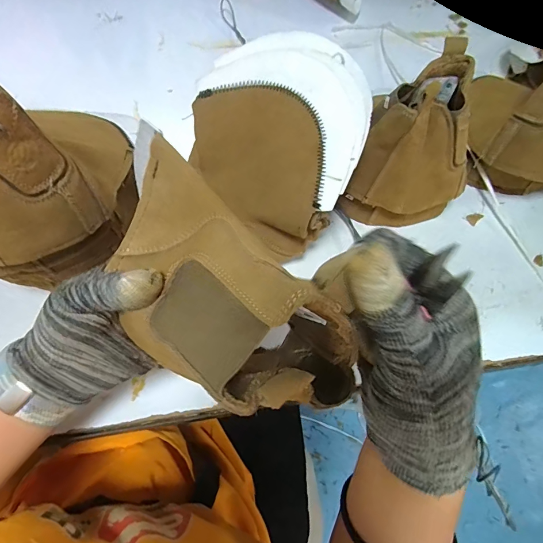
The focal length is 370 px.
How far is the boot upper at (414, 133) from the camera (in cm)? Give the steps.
Opposite edges: (457, 37), (393, 227)
True size ≈ 21.8 cm
Size in the image = sqrt((457 - 393)^2 + (227 - 37)^2) = 200 px
Distance = focal length * true size / size in the image = 370 * 21.8 / 200 = 40.3 cm
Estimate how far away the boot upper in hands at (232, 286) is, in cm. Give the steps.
Opposite edges: (137, 179), (354, 387)
True size ≈ 17.5 cm
Size in the image = sqrt((354 - 137)^2 + (387 - 179)^2) = 301 px
Distance = focal length * true size / size in the image = 370 * 17.5 / 301 = 21.5 cm
